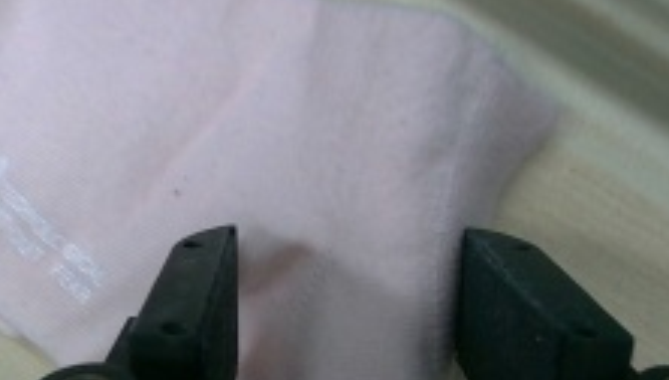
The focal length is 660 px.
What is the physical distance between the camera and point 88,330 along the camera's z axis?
0.12 meters

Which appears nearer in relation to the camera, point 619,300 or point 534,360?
point 534,360

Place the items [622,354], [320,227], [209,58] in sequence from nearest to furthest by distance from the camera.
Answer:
1. [622,354]
2. [320,227]
3. [209,58]

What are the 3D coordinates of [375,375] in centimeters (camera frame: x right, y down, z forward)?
(0.6, 2.8, 9.8)

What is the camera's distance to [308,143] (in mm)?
104

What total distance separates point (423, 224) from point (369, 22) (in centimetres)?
4.2

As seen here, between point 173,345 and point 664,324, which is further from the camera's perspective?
point 664,324

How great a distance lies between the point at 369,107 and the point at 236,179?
0.03 m

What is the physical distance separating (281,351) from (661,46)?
8.3cm

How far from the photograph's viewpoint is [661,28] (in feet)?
0.39

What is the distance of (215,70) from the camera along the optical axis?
12.8 cm

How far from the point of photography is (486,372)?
8.8 centimetres

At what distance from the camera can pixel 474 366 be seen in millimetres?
92

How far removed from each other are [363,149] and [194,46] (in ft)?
0.16

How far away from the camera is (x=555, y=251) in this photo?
4.67 inches

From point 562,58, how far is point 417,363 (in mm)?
61

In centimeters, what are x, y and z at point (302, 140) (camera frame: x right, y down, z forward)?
(-0.5, -0.8, 10.5)

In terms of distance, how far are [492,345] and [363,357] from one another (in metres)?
0.02

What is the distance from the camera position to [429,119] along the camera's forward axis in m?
0.10

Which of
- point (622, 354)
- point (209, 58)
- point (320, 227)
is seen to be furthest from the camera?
point (209, 58)

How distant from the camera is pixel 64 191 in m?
0.13

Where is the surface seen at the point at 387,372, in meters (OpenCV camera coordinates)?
(0.008, 0.027, 0.097)

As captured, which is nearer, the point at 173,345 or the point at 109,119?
the point at 173,345
